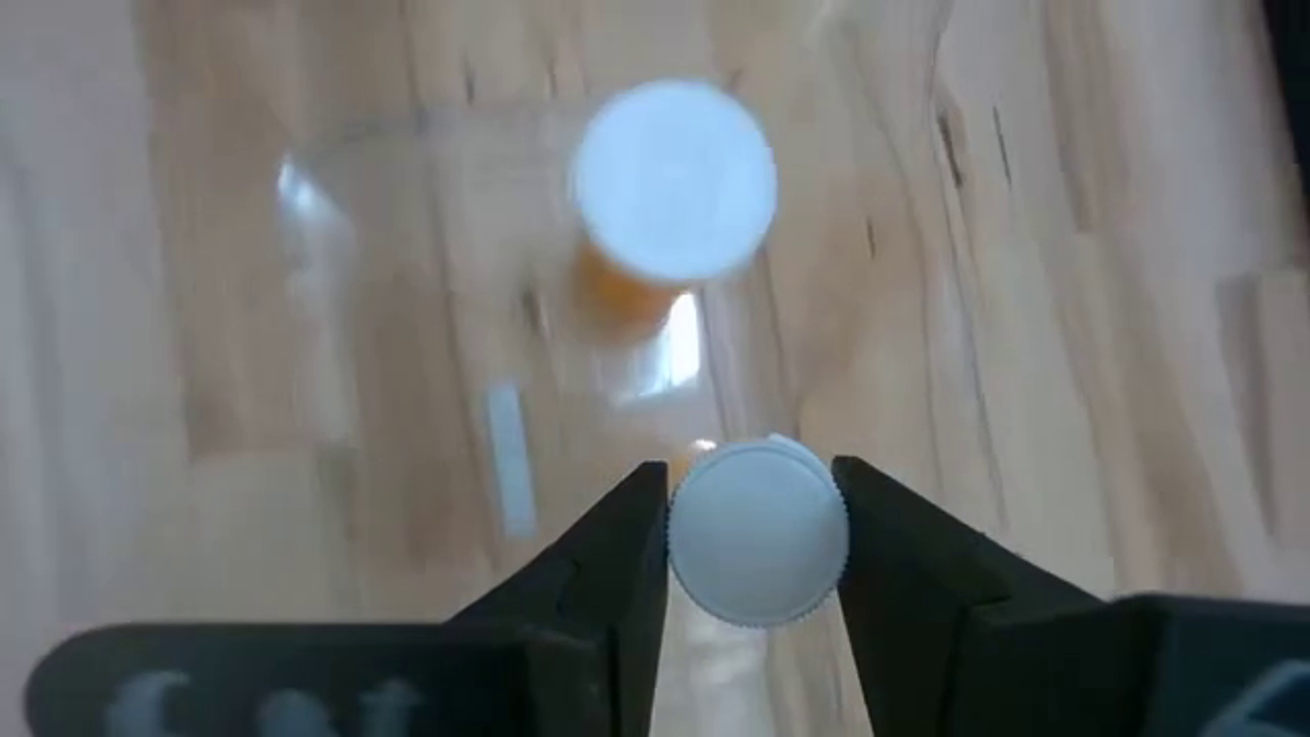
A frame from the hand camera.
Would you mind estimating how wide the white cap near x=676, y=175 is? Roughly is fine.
~5cm

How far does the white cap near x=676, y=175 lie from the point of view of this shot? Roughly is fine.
~15cm

